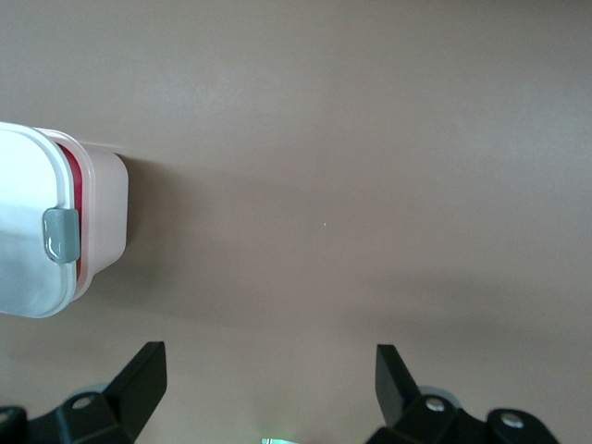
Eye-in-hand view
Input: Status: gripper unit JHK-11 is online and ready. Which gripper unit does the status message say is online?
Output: The status message says unit JHK-11 is online.
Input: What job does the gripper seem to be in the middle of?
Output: It isn't clear, but the open, empty gripper may be about to reach for something.
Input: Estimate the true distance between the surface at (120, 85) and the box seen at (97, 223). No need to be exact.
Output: Estimated: 243 millimetres.
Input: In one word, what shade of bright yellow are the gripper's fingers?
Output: Black
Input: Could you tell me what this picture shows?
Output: A plastic container with a pale lid and a grey-blue clip sits at the left on a plain greyish-beige surface, with two black gripper fingers reaching in from the bottom.
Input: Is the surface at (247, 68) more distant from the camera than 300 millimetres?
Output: yes
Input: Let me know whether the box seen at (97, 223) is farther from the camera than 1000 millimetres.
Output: no
